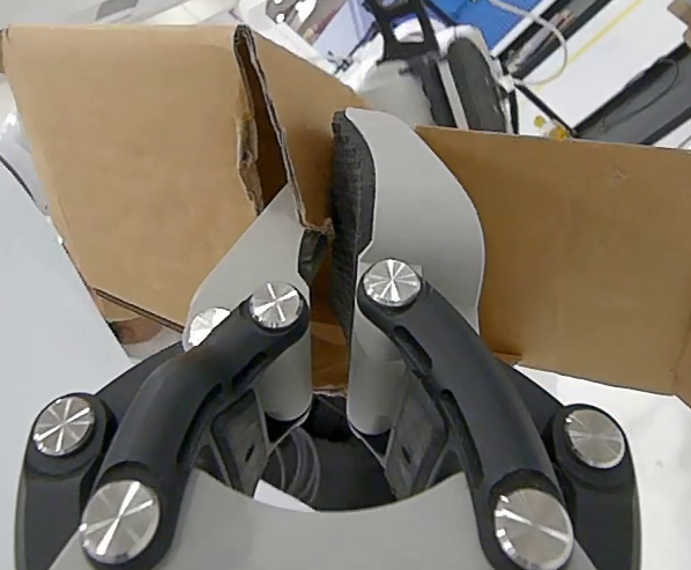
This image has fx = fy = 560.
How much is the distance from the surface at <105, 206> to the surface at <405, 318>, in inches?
roughly 3.6 in
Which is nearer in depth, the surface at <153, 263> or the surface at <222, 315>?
The surface at <222, 315> is nearer.
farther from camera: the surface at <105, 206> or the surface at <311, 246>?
The surface at <105, 206> is further.
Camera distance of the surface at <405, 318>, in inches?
Its depth is about 3.3 in.
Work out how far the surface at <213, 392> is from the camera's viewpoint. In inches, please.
About 3.1 in from the camera.
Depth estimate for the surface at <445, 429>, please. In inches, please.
About 3.1 in from the camera.
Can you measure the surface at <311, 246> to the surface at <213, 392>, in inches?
Best guess: 1.5 in.
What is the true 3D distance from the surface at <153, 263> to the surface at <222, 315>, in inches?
About 2.5 in.
